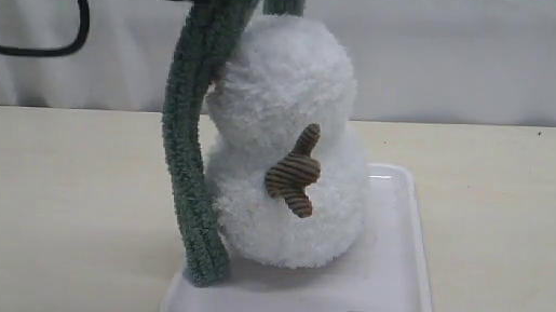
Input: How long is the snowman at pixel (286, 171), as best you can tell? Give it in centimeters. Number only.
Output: 17.8
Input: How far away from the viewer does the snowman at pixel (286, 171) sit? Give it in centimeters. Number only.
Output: 33.5
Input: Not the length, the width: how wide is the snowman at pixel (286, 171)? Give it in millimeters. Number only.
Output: 112
